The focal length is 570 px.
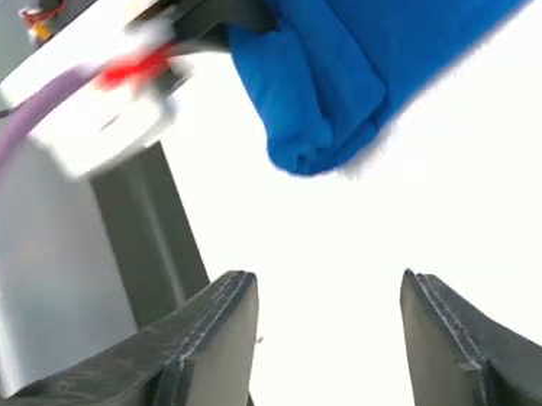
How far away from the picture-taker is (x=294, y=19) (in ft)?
1.08

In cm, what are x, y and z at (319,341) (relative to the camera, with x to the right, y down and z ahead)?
(3.2, 9.1, 37.4)

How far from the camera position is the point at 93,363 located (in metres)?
0.09

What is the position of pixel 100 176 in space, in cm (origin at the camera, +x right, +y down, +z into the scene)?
(-16.3, -2.6, 56.8)

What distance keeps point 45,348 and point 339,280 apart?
50.7 centimetres

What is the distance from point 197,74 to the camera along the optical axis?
0.44 metres

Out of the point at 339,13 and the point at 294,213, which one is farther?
the point at 294,213

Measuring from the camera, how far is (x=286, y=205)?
383 mm

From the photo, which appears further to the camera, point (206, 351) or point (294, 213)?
point (294, 213)

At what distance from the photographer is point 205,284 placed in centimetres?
46.2

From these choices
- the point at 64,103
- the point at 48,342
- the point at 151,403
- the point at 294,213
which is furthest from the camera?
the point at 48,342

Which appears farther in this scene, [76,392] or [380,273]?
[380,273]

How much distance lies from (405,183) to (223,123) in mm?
162

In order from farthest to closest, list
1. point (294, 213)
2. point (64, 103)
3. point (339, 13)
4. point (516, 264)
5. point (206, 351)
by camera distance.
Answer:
1. point (294, 213)
2. point (339, 13)
3. point (516, 264)
4. point (64, 103)
5. point (206, 351)

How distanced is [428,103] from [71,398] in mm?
261

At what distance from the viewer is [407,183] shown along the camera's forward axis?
0.31 m

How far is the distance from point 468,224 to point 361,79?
0.319ft

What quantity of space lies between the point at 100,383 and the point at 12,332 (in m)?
0.82

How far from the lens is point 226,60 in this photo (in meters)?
0.41

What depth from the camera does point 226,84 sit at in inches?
16.34

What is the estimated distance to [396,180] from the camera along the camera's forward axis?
315 mm

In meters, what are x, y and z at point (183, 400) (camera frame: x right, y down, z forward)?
(-0.012, 0.028, 0.082)
